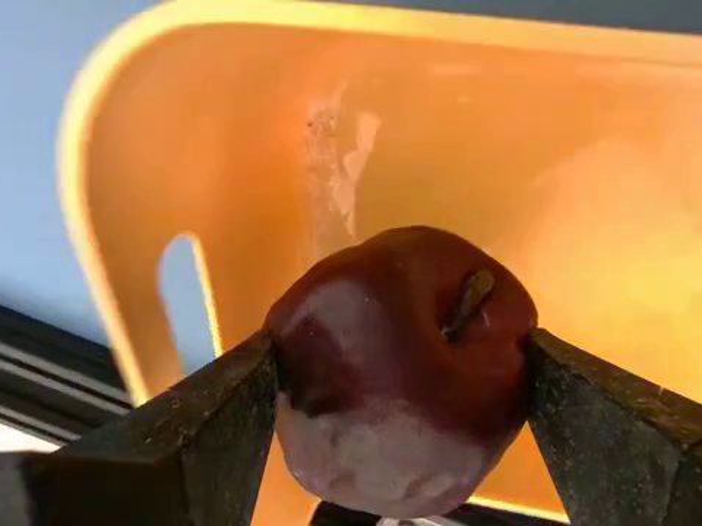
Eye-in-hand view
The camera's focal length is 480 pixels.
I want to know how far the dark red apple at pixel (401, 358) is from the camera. About 0.087 m
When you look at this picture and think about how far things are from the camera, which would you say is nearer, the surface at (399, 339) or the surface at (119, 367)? The surface at (399, 339)
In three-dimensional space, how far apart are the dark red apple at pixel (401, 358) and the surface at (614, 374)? About 0.036 m
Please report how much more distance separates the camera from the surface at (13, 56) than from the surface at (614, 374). About 0.082 m
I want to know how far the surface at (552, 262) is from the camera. About 0.155 m
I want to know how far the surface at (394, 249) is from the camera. About 0.096 m
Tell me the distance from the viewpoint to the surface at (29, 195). About 0.191 m
